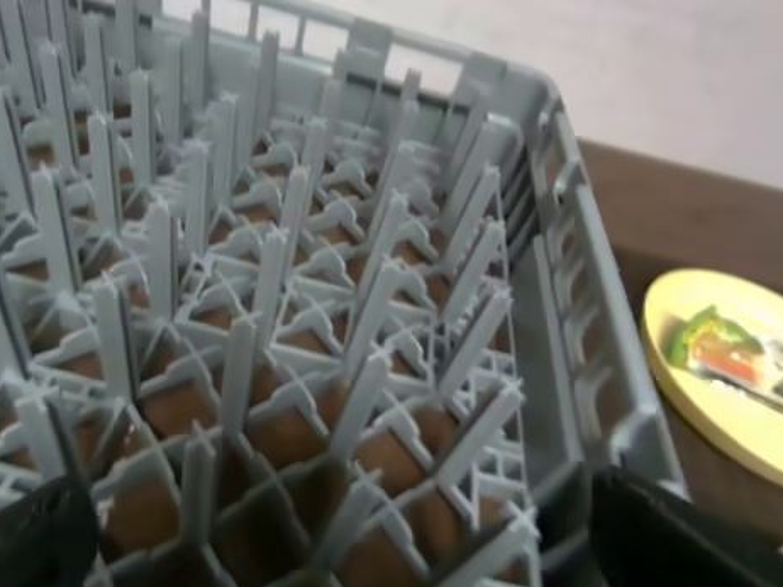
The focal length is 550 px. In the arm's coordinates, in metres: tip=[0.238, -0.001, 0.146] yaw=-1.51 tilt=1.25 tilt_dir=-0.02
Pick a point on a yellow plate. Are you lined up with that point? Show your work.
Yellow plate: at (755, 457)
Spot straight below the gripper: below the picture
Gap right in the picture ≈ 0.291 m
Gap up in the picture ≈ 0.124 m
Picture right, in the arm's axes = (cos(yaw), sin(yaw)) = (cos(-1.51), sin(-1.51)) = (0.061, -0.998)
Picture up, in the arm's axes = (-sin(yaw), cos(yaw)) = (0.998, 0.061)
Move = gap right × picture right + gap up × picture up = 0.291 × (0.061, -0.998) + 0.124 × (0.998, 0.061) = (0.142, -0.283) m
Goal = tip + move = (0.238, -0.001) + (0.142, -0.283) = (0.380, -0.284) m
Length of the move = √(0.142² + (-0.283)²) = 0.317 m
Lined up (within 0.02 m)? 0.317 ≥ 0.02, so no
